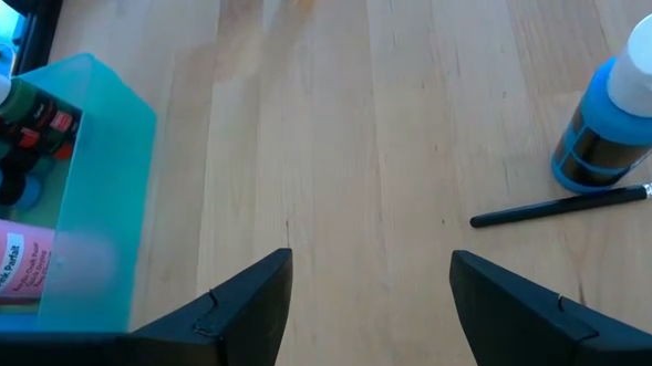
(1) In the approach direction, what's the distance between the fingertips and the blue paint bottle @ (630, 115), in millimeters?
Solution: Looks like 30 mm.
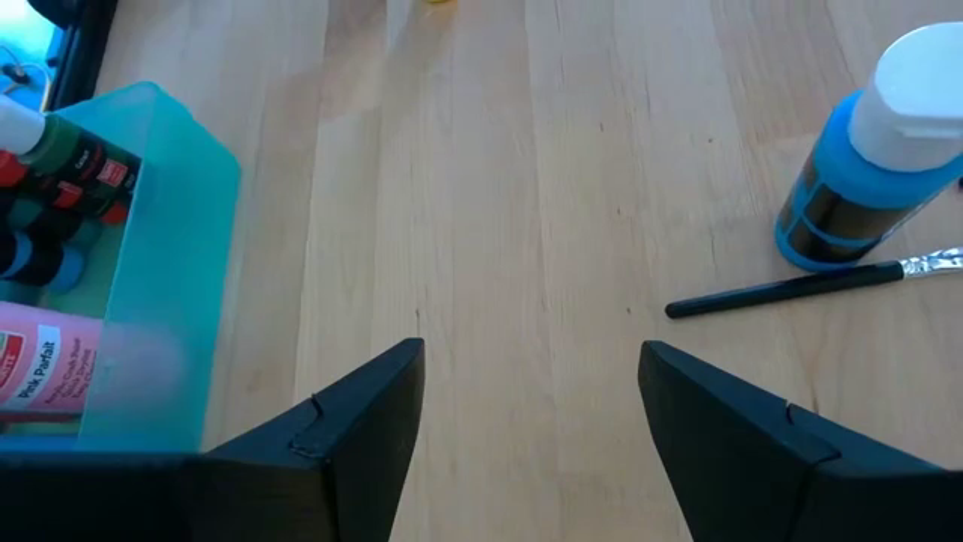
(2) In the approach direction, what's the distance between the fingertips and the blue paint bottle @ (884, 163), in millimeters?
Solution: Looks like 28 mm.
